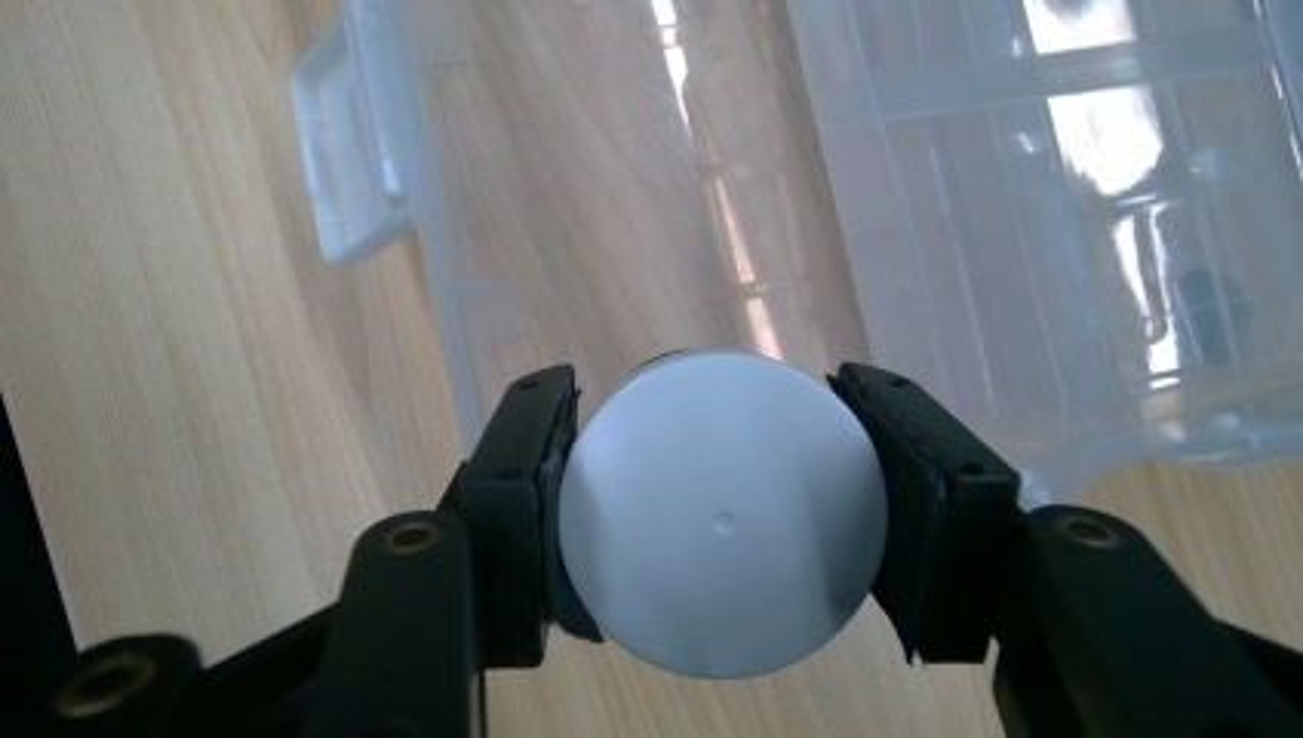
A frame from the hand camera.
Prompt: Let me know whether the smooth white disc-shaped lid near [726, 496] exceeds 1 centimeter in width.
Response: yes

